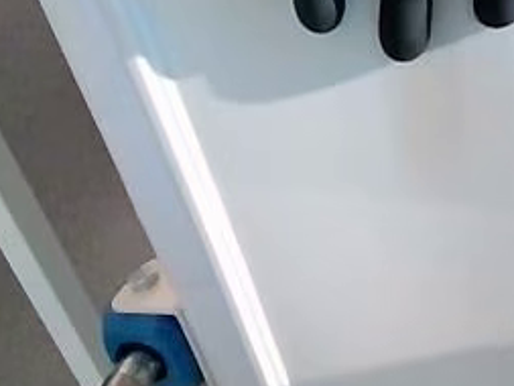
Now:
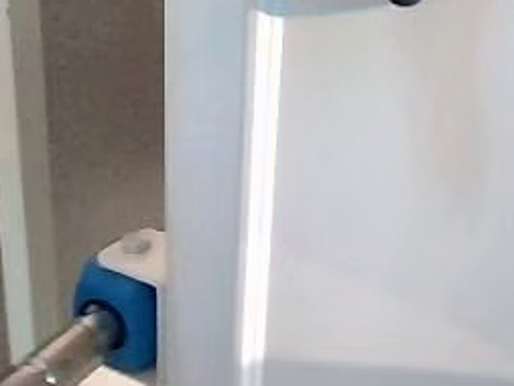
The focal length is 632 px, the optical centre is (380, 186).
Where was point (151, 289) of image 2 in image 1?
[172, 318]
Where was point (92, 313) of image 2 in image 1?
[125, 358]
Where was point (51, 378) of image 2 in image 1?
out of view
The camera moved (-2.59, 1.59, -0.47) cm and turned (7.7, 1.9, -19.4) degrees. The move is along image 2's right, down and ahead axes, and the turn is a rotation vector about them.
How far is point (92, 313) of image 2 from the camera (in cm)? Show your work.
Same point in image 1: (125, 358)
Lens distortion: small
Corrected for the turn = (125, 358) rotated by (-7.7, -1.9, 19.4) degrees = (31, 350)
Disparity in x = 31 - 92 = -61 px
Pixels from centre = 31 - 380 = -349 px
Depth = (focal length × move right - pixels from centre × move ahead) / disparity = (632 × (-2.59) - (-349) × (-0.47)) / (-61) = (-1636.88 - 164.03) / (-61) = -1800.91 / (-61) = 29.5 cm
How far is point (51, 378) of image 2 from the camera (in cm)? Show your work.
Same point in image 1: out of view, so can't triangulate
Depth by eye ≈ 27.3 cm
